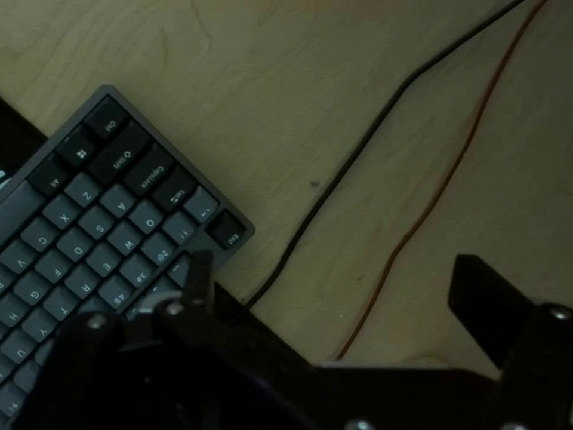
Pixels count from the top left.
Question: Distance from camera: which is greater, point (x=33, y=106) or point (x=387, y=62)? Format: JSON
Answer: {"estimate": "point (x=387, y=62)"}

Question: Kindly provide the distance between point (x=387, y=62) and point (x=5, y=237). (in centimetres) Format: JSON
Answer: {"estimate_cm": 27.2}

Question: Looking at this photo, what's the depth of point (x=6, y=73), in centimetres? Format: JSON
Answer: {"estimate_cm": 25.6}

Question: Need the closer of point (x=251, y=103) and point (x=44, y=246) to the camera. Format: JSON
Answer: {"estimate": "point (x=44, y=246)"}

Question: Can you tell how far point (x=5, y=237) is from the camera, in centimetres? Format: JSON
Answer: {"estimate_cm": 24.9}

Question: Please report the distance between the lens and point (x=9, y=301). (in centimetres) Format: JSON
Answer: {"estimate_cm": 25.5}

